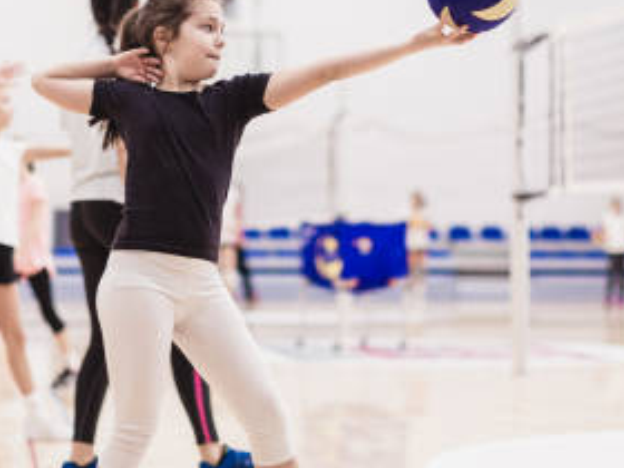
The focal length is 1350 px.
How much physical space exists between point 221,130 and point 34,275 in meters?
5.01

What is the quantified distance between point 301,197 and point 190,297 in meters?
15.4

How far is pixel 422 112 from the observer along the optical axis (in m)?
19.0

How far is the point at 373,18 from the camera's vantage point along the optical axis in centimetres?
1885

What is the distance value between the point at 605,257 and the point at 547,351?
916 centimetres

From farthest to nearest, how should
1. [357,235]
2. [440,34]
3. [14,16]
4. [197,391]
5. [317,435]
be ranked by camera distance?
[14,16]
[357,235]
[317,435]
[197,391]
[440,34]

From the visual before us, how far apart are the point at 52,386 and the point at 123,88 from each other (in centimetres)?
484

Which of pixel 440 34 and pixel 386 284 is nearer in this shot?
pixel 440 34

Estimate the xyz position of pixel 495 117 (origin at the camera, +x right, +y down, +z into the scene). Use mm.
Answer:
(2618, -1670, 19231)

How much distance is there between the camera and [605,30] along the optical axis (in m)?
18.6

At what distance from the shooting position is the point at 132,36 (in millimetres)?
3024

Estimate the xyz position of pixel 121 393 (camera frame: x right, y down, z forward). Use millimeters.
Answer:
(-409, 342, 2896)

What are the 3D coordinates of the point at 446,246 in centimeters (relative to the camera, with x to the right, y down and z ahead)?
(187, 17, 1882)

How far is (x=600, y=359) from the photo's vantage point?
959cm

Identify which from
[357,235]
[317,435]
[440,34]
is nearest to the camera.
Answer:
[440,34]

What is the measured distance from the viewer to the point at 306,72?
2829mm

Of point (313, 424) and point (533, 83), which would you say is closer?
point (313, 424)

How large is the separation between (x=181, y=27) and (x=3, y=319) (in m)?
2.76

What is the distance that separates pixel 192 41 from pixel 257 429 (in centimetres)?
86

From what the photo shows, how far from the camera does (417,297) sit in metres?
16.6

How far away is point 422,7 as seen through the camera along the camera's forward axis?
18.6m

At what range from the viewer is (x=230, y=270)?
53.5 ft

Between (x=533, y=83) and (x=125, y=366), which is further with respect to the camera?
(x=533, y=83)
